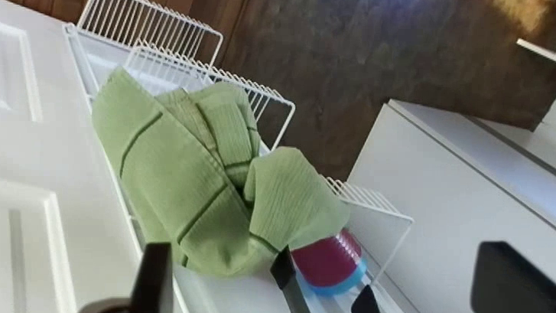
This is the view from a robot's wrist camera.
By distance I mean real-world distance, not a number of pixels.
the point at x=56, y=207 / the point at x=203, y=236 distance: 0.16 m
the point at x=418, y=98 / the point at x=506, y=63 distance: 0.33 m
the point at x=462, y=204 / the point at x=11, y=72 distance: 0.99 m
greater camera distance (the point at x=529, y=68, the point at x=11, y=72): the point at x=529, y=68
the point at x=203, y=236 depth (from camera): 0.46 m
